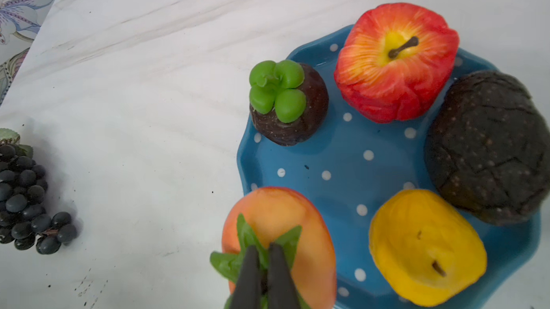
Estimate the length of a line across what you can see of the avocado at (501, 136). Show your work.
Actual span ≈ 6.9 cm
Endpoints: (464, 210), (526, 88)
Span in the image = √((526 - 464)² + (210 - 88)²) = 137 px
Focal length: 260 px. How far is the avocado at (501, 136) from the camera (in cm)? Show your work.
Distance from the camera = focal length × actual span / span in the image = 260 × 6.9 / 137 = 13.1 cm
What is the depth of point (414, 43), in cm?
14.0
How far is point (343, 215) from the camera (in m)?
0.20
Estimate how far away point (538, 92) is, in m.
0.18
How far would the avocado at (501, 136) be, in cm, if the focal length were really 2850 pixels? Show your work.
Distance from the camera = focal length × actual span / span in the image = 2850 × 6.9 / 137 = 143.5 cm
